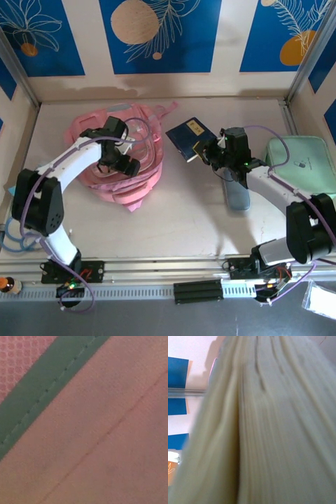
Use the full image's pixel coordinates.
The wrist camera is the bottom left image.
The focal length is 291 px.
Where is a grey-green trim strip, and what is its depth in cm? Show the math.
Position in the image: (46, 396)
Edge pixels: (18, 382), (45, 406)
Apparent size = sqrt((45 - 18)^2 + (406 - 382)^2) = 36 px
True size: about 1.1 cm
Depth = focal length * true size / apparent size = 291 * 1.1 / 36 = 8.9 cm
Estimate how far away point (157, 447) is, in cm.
9.1
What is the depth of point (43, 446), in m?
0.092
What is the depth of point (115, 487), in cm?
9.3
